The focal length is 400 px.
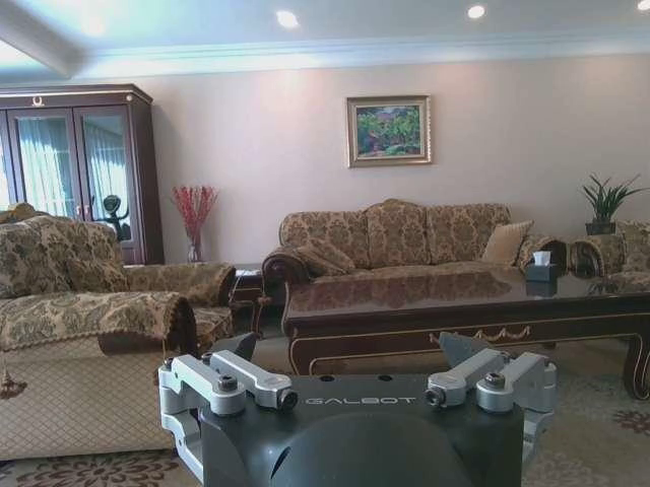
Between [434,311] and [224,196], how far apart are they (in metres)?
2.572

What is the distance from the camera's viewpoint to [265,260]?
289.6 centimetres

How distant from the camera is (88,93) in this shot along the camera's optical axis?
316.0 centimetres

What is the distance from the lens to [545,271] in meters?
2.063

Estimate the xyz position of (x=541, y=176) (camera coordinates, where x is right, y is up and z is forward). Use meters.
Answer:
(2.064, 0.705, 3.817)

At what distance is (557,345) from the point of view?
255.2 cm

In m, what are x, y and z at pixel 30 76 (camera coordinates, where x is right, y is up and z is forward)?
(-2.620, 1.533, 3.512)

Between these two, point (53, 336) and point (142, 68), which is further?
point (142, 68)

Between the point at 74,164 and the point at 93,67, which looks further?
the point at 93,67

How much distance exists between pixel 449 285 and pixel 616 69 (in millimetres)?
3271

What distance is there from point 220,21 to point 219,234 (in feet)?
5.872

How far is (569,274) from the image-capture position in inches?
89.57

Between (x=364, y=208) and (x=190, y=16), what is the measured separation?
2.124 m

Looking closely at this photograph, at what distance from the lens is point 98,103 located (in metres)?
3.184

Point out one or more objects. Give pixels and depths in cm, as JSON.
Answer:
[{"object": "table", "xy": [466, 303], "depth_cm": 172.2}]

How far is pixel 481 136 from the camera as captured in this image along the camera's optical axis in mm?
3768

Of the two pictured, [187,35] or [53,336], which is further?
[187,35]

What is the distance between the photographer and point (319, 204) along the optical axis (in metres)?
3.762
